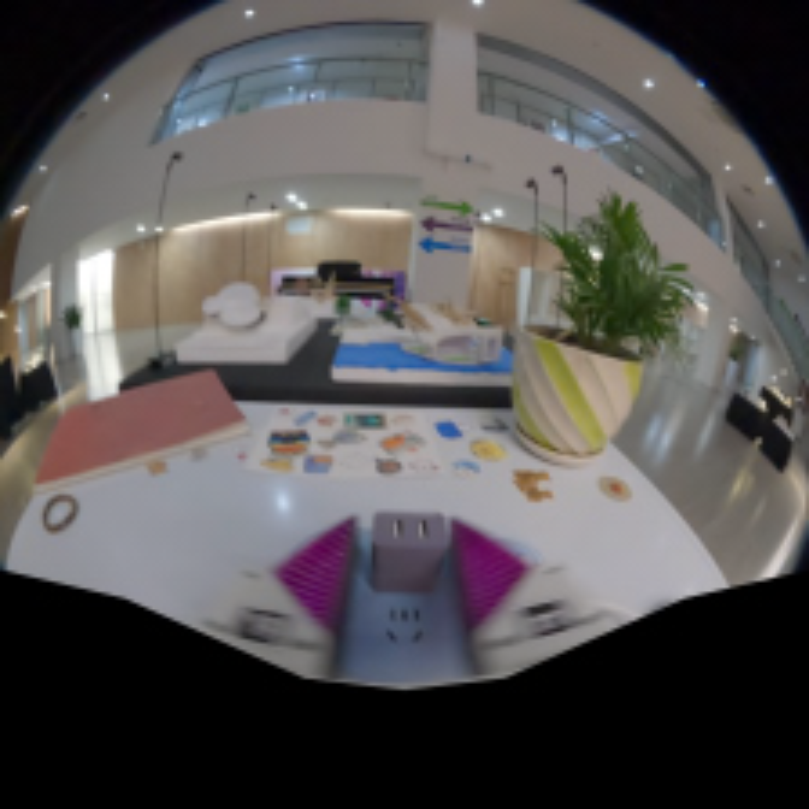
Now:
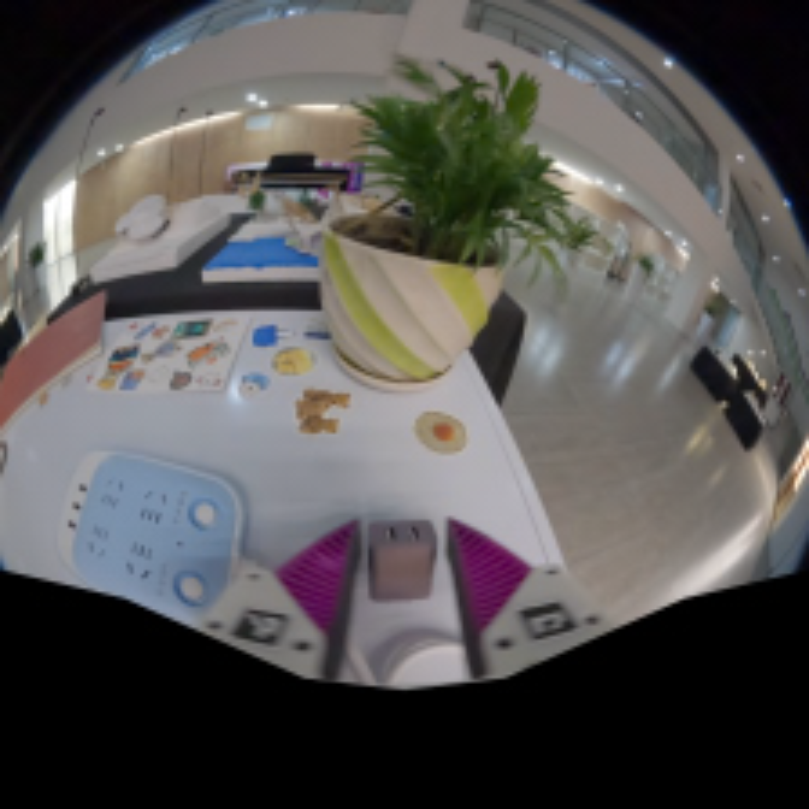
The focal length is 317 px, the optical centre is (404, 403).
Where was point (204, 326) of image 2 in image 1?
[378, 419]
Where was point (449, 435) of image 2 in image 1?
[620, 490]
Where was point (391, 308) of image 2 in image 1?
[596, 397]
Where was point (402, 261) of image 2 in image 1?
[607, 363]
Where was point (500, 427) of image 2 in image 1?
[644, 481]
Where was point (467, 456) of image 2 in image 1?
[637, 502]
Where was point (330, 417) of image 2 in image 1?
[543, 488]
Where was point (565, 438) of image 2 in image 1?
hidden
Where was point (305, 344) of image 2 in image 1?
[488, 436]
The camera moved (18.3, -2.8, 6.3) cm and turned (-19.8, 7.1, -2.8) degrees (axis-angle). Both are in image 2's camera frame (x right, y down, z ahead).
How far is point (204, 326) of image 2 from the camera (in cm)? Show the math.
Match in image 1: (378, 419)
Lens distortion: too large to triangulate
Estimated depth: about 35.6 cm
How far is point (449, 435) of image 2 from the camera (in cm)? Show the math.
Match in image 1: (620, 490)
Lens distortion: too large to triangulate
Estimated depth: about 30.3 cm
